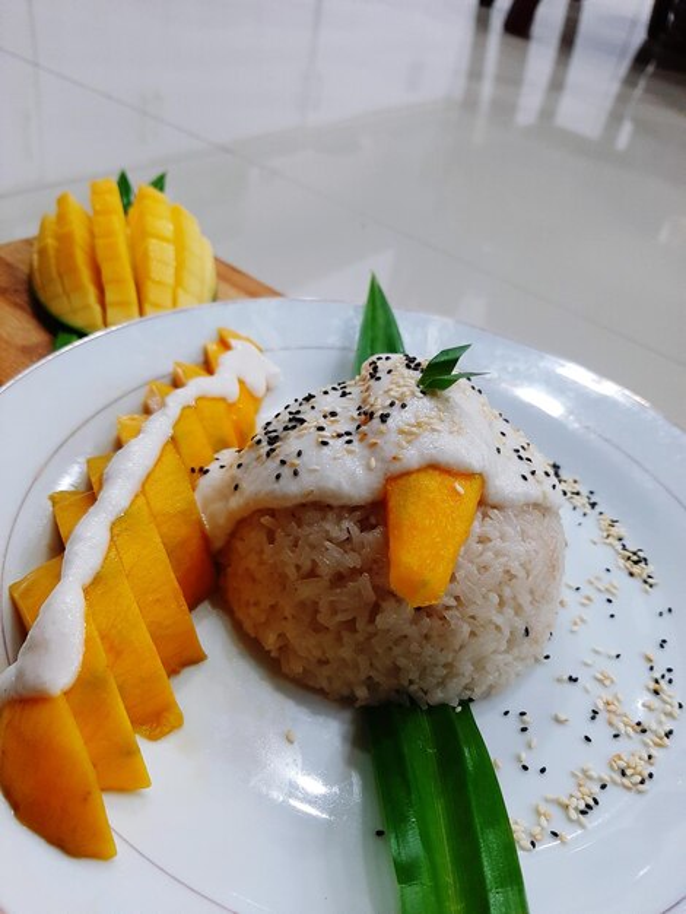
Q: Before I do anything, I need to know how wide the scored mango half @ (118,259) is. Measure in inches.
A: 3.1
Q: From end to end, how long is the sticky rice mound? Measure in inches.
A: 4.3
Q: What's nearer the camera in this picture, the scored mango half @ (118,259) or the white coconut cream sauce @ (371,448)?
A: white coconut cream sauce
